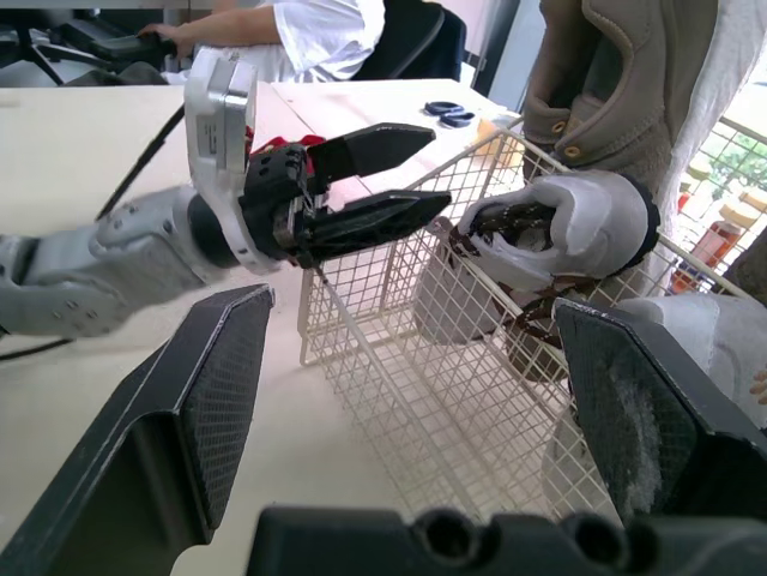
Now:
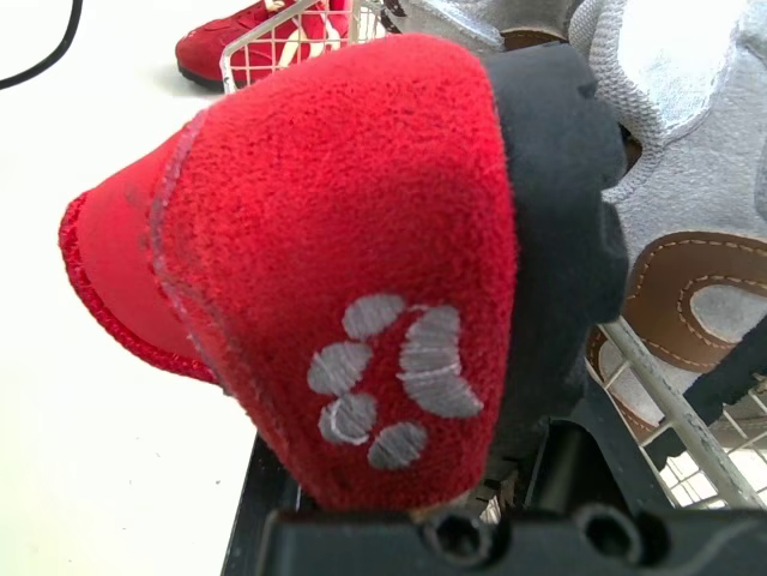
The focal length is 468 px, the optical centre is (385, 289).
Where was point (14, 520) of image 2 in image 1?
out of view
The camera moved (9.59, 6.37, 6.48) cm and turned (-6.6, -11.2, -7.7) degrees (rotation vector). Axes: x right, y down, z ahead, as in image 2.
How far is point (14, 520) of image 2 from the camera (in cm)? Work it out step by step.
Same point in image 1: out of view, so can't triangulate
Depth by eye ≈ 18.4 cm
